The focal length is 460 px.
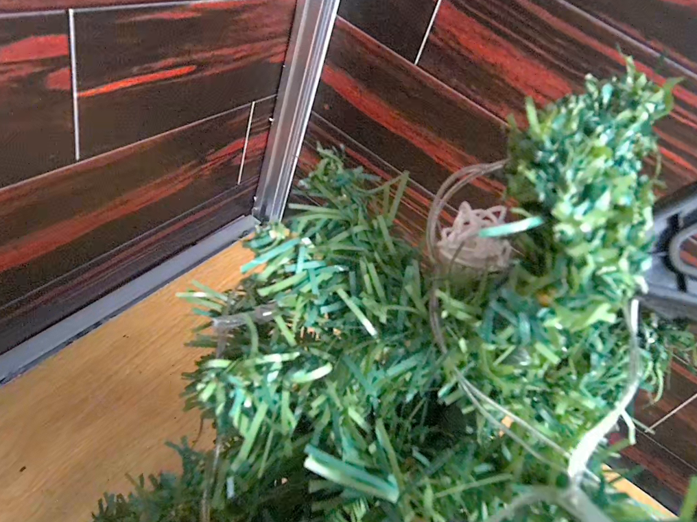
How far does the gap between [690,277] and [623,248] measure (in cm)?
2.3

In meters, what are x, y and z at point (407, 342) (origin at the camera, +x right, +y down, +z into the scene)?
(0.017, 0.021, 0.128)

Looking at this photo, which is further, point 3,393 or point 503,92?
point 503,92

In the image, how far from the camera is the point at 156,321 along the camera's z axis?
0.488 meters

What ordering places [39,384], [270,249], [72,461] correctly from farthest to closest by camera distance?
[39,384]
[72,461]
[270,249]

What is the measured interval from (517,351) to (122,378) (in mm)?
413

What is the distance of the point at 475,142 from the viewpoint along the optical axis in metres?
0.515

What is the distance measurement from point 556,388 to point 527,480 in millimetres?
23

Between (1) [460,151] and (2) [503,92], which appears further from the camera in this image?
(1) [460,151]

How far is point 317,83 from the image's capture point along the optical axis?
0.584 m

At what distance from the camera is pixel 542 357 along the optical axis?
11.4 centimetres

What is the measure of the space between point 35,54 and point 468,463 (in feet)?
1.135

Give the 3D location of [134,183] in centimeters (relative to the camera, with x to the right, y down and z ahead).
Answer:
(-20.0, -6.8, 45.0)

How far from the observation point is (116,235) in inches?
18.40

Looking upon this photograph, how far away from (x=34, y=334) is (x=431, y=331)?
0.444 metres

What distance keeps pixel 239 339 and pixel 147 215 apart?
1.297 feet

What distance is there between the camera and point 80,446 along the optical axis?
0.381 metres

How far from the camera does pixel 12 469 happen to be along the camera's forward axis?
0.355m

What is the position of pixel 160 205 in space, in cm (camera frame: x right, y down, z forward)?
(-19.6, -5.3, 50.2)

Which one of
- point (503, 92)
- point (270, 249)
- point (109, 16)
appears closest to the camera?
point (270, 249)

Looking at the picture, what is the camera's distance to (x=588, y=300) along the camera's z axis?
4.24 inches

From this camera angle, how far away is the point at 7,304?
400 mm

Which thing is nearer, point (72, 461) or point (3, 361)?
point (72, 461)
